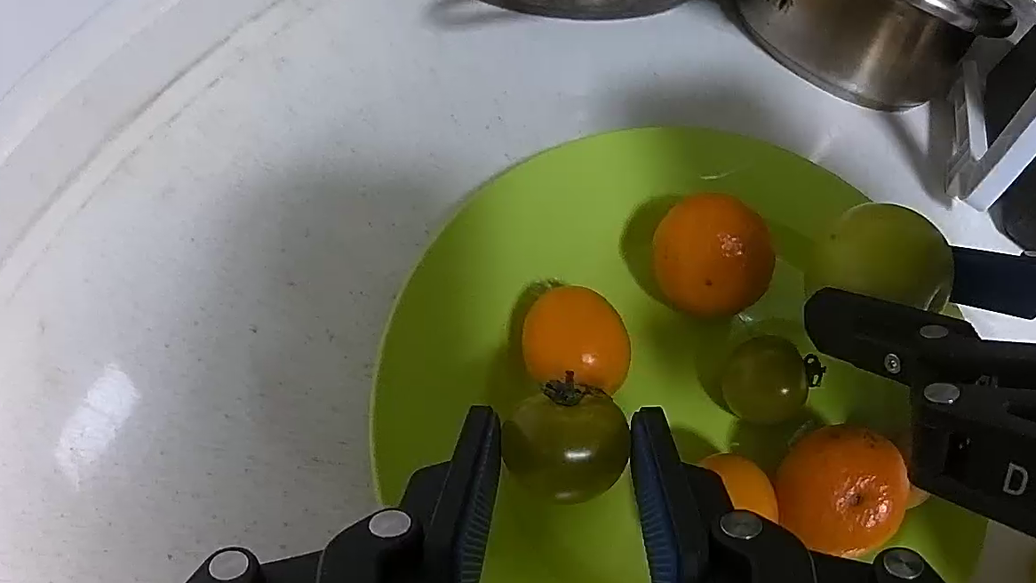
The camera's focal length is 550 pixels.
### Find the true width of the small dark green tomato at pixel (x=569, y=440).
2.8 cm

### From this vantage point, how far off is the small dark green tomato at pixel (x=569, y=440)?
11.2 cm

